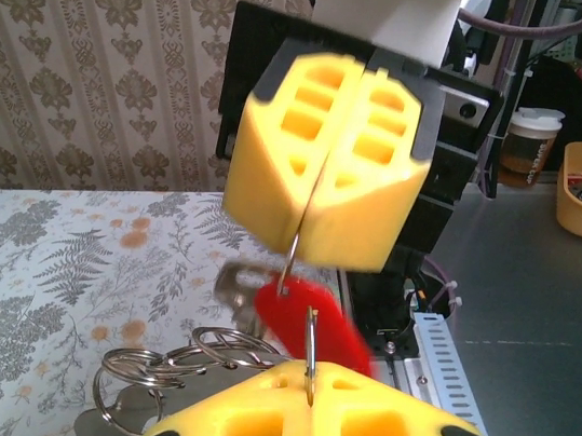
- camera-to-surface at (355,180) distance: 10 centimeters
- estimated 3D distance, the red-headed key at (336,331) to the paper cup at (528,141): 76 centimeters
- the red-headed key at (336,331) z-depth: 11 centimeters
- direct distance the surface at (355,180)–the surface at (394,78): 5 centimeters
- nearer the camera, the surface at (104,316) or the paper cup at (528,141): the surface at (104,316)
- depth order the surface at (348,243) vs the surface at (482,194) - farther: the surface at (482,194)
